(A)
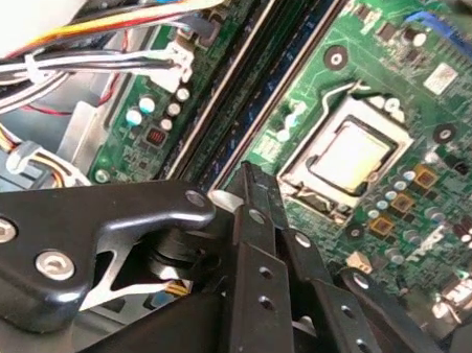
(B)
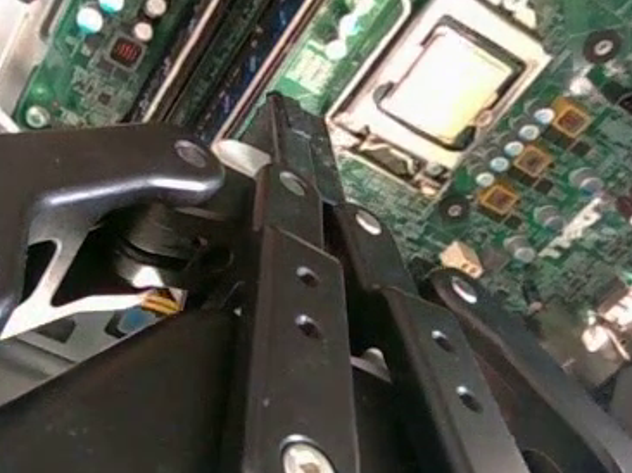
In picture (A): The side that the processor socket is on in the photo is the right.
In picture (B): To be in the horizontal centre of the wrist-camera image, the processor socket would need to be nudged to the left.
